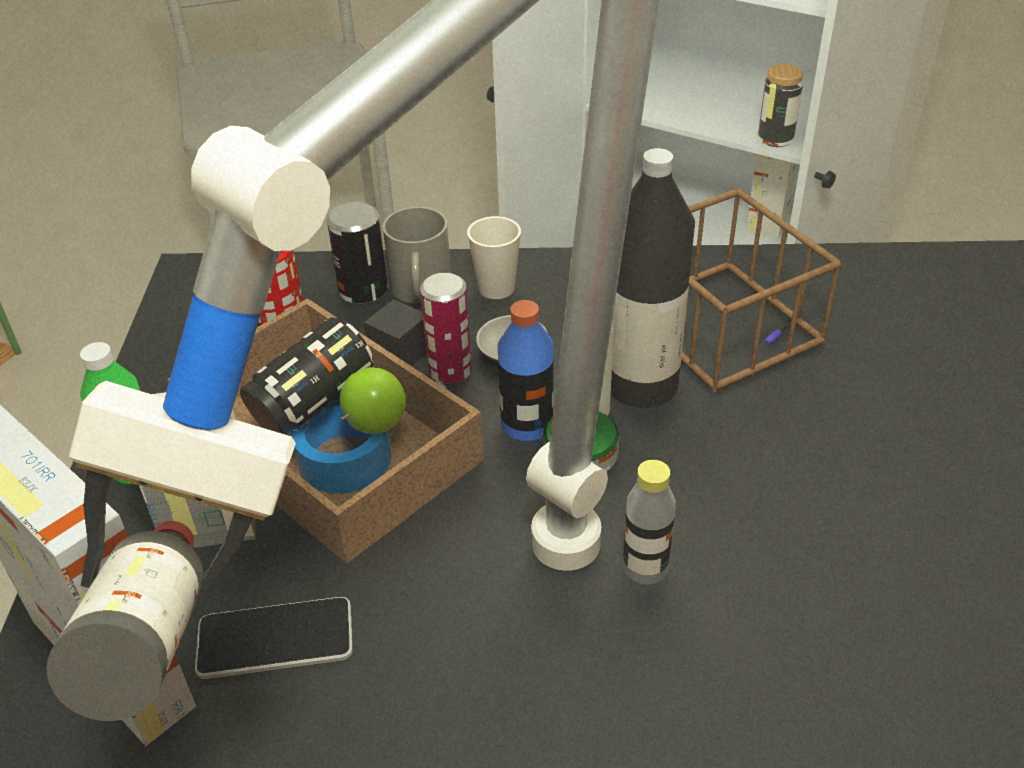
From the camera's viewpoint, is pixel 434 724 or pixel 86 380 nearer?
pixel 434 724

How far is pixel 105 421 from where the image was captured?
25.48 inches

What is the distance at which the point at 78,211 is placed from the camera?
2.950m

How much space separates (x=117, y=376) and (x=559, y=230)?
4.139ft

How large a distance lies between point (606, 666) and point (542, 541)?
0.141 metres

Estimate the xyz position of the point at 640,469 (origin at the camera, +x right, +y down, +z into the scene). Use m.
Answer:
(0.120, 0.080, 1.025)

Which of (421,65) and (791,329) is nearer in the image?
(421,65)

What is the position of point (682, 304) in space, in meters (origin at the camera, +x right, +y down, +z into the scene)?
(0.188, -0.088, 1.208)

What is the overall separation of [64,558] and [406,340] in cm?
58.3

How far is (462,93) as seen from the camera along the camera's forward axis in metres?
3.393

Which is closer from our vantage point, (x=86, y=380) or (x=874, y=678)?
(x=874, y=678)

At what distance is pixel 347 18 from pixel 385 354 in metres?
1.570

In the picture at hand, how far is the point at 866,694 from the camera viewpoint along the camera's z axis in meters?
1.000

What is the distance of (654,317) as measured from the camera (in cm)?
119.9

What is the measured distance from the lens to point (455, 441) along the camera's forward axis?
3.850 ft

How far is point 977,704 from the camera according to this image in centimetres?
99.0

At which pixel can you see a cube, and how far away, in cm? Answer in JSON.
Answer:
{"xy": [398, 331], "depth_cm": 131.9}

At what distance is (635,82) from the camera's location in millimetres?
815
